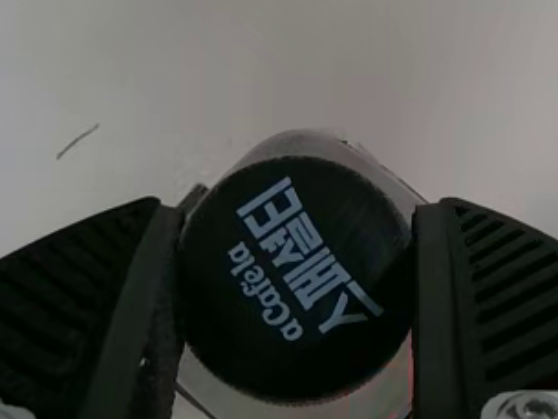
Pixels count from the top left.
* **further back: the point at (35, 77) or the round black cap at (295, 279):** The point at (35, 77).
* **further back: the point at (293, 176) or the point at (335, 28):** The point at (335, 28).
* **further back: the point at (268, 222) or the point at (218, 75):** The point at (218, 75).
